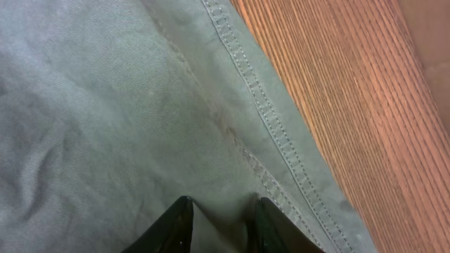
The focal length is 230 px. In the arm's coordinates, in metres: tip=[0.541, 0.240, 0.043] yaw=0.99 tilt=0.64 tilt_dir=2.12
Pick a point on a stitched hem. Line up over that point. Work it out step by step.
Stitched hem: pixel (266, 111)
Where the gripper would land: (205, 197)
Gap right in the picture ≈ 0.043 m
Gap up in the picture ≈ 0.052 m
Picture right, in the arm's axes = (cos(yaw), sin(yaw)) = (cos(0.99), sin(0.99)) = (0.549, 0.836)
Picture up, in the arm's axes = (-sin(yaw), cos(yaw)) = (-0.836, 0.549)
Move = gap right * picture right + gap up * picture up = 0.043 * (0.549, 0.836) + 0.052 * (-0.836, 0.549) = (-0.020, 0.064) m
Target = tip + move = (0.541, 0.240) + (-0.020, 0.064) = (0.521, 0.304) m
Length of the move = sqrt((-0.020)^2 + 0.064^2) = 0.067 m
Lined up before moving (within 0.02 m)? 0.067 >= 0.02, so no
